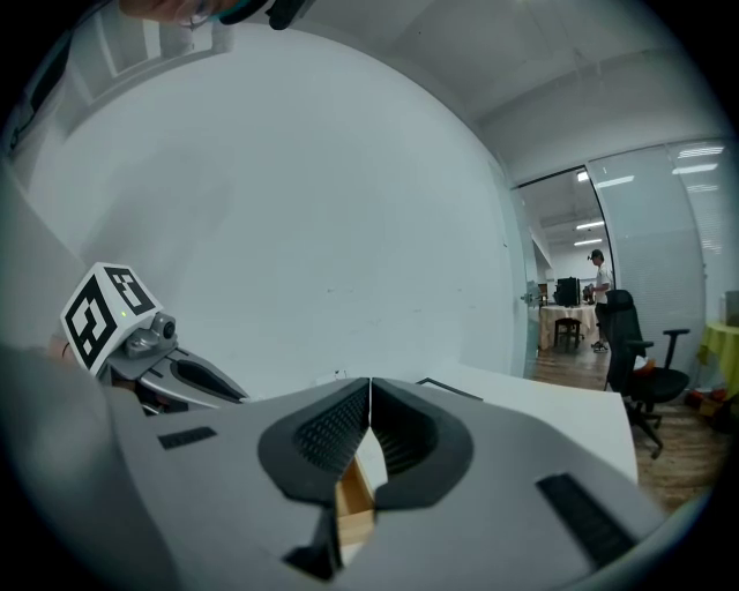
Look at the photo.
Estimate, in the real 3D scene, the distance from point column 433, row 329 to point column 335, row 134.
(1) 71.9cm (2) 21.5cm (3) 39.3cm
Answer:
1
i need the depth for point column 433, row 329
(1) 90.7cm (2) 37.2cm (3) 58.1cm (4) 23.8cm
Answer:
3
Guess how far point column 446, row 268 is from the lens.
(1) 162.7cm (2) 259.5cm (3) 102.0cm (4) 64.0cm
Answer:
4
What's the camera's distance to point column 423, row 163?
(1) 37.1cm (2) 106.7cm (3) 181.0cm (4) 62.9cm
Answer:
4
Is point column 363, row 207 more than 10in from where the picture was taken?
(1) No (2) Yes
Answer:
2
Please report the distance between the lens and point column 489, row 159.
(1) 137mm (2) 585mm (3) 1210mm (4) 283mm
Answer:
3
